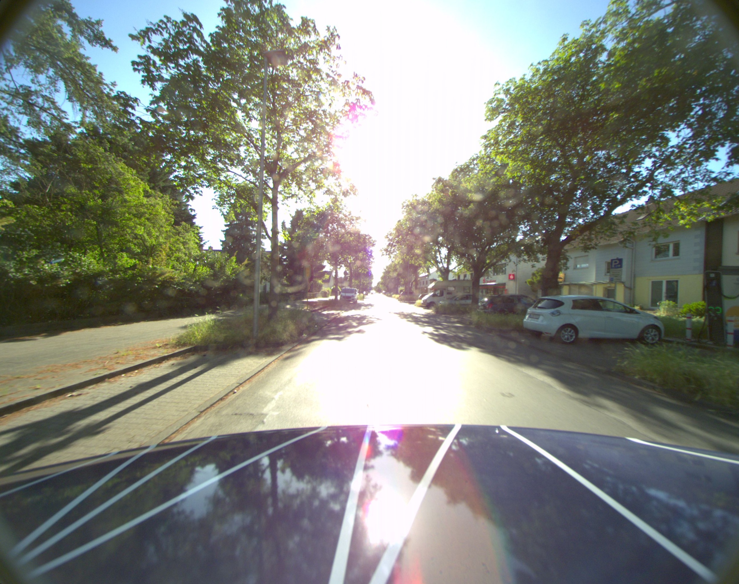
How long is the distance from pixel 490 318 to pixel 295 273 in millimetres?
27729

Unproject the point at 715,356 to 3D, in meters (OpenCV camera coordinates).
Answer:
(9.59, 1.72, 7.22)

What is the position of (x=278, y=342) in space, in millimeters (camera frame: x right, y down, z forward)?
(-2660, 1377, 7466)

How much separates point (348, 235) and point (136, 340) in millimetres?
22539

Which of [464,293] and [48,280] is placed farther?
[464,293]

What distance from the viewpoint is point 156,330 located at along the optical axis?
29.1 ft

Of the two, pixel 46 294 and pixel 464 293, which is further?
pixel 464 293

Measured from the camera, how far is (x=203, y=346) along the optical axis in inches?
259

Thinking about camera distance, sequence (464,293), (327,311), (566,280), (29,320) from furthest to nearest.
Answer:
(566,280)
(464,293)
(327,311)
(29,320)

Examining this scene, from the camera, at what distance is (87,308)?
846 cm

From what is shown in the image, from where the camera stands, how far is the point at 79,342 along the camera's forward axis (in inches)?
268

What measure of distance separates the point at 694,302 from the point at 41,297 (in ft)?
109

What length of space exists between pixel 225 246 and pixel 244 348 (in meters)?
32.8

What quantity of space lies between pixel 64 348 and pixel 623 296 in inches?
1298

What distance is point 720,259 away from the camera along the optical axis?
655 inches

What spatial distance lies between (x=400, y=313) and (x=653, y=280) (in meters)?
20.4

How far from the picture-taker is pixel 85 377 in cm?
438

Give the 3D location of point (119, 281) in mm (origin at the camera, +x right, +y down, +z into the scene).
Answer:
(-8651, -464, 8931)

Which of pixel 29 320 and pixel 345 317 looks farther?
pixel 345 317

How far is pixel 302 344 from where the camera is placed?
27.5ft

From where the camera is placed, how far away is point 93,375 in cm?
449

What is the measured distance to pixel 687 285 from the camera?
60.0 feet

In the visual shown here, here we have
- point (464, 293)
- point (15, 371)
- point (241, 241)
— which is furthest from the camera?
point (241, 241)
